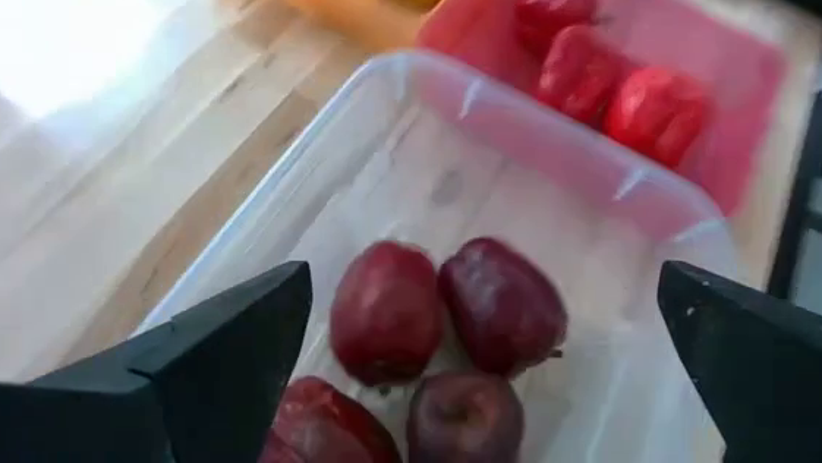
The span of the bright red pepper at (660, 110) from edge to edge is 7.1 centimeters.
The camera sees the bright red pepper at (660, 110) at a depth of 35.2 centimeters.
